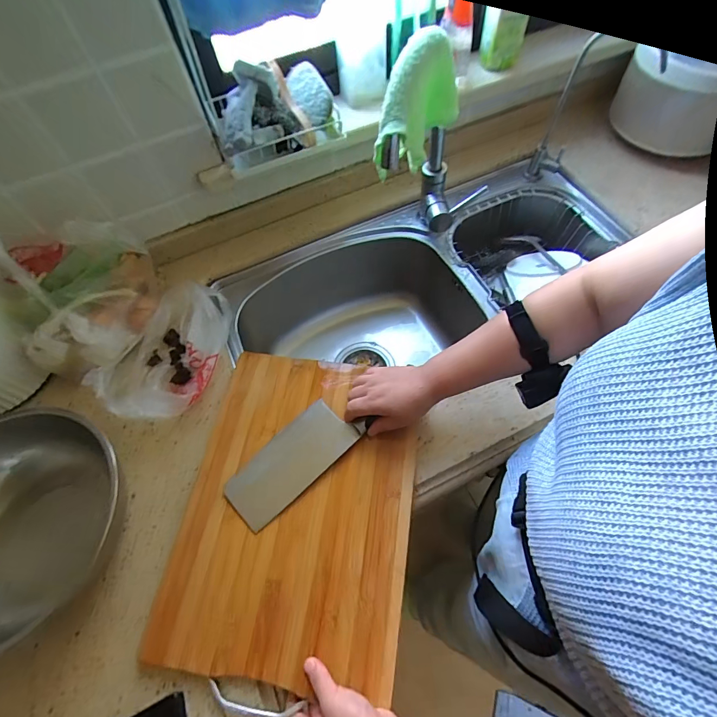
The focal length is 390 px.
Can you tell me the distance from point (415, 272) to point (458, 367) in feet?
1.263

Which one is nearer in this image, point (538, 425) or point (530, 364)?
point (530, 364)

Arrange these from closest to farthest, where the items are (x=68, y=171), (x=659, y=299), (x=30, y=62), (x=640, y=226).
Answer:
(x=659, y=299) < (x=30, y=62) < (x=68, y=171) < (x=640, y=226)

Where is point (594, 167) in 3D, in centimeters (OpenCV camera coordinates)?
(47.3, -38.2, 77.2)

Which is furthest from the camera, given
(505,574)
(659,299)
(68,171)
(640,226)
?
(640,226)

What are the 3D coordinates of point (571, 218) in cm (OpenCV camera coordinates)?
(42.8, -28.1, 77.5)

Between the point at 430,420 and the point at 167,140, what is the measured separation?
1.892 feet

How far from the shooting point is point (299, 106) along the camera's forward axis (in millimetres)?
635

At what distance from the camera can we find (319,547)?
1.529ft

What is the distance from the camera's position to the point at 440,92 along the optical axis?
1.650 ft

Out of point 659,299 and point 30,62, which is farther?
point 30,62

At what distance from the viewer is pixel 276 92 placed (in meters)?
0.615

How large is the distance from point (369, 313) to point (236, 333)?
1.072 feet

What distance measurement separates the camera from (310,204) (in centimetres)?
76.7

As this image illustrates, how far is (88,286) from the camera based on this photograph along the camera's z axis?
1.786ft

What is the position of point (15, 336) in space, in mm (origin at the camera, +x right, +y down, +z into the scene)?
(-505, -32, 567)

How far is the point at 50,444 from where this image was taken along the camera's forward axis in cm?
52.4

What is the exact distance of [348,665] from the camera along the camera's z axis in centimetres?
41.2

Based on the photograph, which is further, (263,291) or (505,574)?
(263,291)

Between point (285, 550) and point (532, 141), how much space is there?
0.959m

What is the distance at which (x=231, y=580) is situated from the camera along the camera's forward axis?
46.3cm

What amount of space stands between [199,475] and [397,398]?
30.1 centimetres

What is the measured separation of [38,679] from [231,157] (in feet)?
2.364
